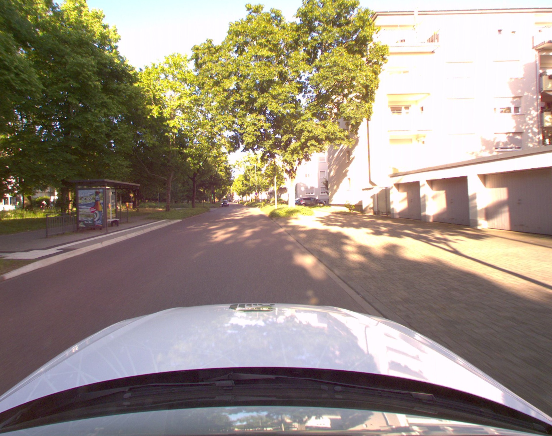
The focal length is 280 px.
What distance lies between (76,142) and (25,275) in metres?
13.2

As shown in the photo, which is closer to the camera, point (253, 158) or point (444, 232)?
point (444, 232)

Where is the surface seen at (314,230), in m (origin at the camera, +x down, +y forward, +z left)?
(0.51, 12.51, -1.61)

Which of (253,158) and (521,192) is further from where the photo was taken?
(253,158)

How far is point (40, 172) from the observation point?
1404cm

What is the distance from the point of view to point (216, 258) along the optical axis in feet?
23.1

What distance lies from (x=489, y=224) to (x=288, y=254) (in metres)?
7.89

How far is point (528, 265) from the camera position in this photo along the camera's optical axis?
225 inches

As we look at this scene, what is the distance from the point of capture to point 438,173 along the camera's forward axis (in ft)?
41.5

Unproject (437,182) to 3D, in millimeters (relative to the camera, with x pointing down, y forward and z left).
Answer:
(-1624, 13211, -7149)

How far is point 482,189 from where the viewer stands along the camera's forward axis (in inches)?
423

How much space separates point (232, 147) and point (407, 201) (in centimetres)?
1661

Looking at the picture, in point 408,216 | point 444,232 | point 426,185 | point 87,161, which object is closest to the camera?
point 444,232

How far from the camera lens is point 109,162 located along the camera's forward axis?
17.4m

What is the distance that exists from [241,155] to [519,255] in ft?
210

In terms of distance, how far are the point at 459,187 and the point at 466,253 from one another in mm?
6187

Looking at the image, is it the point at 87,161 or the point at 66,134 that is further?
the point at 87,161

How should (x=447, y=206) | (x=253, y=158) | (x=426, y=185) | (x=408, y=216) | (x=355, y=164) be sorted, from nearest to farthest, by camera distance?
1. (x=447, y=206)
2. (x=426, y=185)
3. (x=408, y=216)
4. (x=355, y=164)
5. (x=253, y=158)

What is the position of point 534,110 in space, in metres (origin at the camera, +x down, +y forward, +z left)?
(-8.21, 23.02, -19.71)

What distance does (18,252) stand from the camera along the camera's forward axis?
738 centimetres

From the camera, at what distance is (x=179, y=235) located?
38.3 feet

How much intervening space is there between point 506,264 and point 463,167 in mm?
6635

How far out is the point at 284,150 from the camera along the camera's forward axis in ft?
70.4
